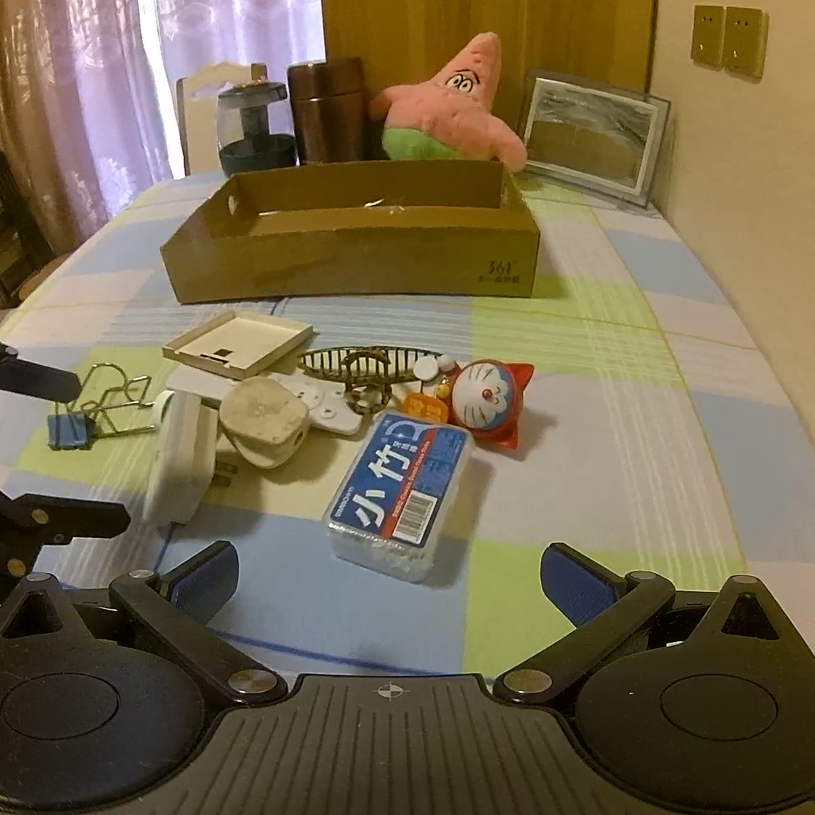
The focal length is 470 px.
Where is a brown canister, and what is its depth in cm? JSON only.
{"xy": [326, 91], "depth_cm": 50.8}
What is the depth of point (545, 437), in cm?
28.6
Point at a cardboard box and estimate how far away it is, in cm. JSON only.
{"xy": [343, 252], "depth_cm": 36.8}
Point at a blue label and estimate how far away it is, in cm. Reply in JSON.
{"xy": [399, 482], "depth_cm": 23.1}
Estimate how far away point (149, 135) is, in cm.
131.2
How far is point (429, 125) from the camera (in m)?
0.509
